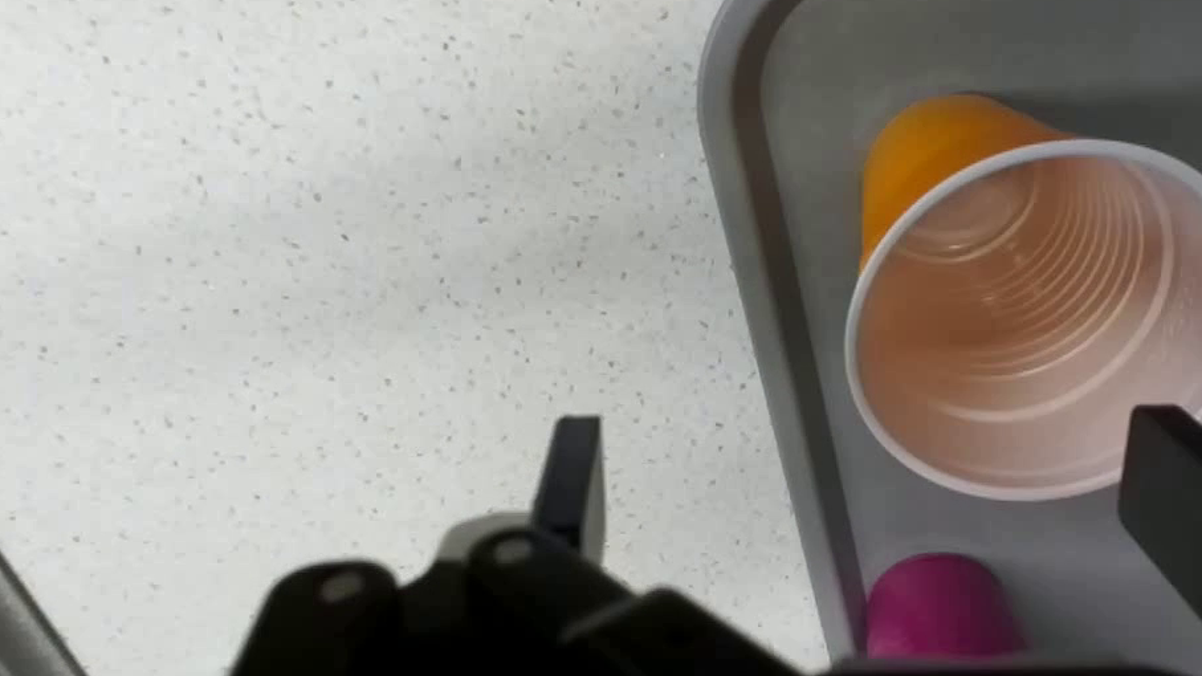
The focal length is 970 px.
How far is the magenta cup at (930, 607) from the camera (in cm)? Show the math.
True span ≈ 5.9 cm
Edge pixels: (866, 607), (1011, 607)
Apparent span = 1011 - 866 = 145 px
Depth = focal length * true span / apparent span = 970 * 5.9 / 145 = 39.5 cm
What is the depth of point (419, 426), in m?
0.390
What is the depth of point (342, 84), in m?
0.327
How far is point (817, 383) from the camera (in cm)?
36.7
